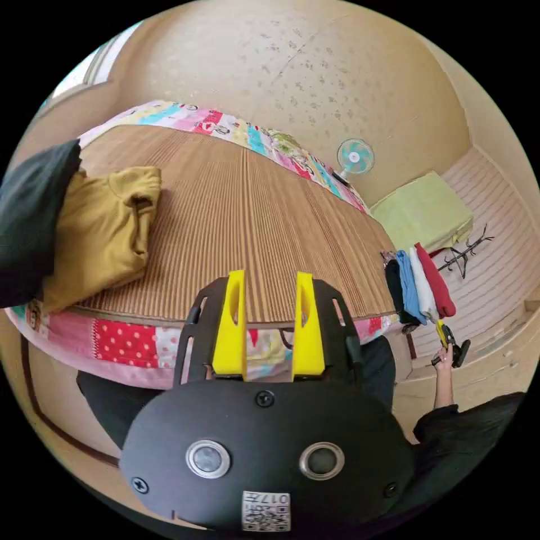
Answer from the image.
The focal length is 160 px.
In this image, is the spot at <258, 368> over 60 centimetres away from the camera? Answer yes or no. no
So how far away from us is the spot at <328, 370> in this picture? (Unit: centimetres) 6.0 centimetres
18 centimetres: is the spot at <274, 269> farther than that from the camera? Answer yes or no. yes
Which has the lower depth value, the spot at <366, 338> or the spot at <274, 176>? the spot at <366, 338>
Is the spot at <247, 188> in front of the spot at <407, 261>, as seen from the camera? Answer yes or no. yes
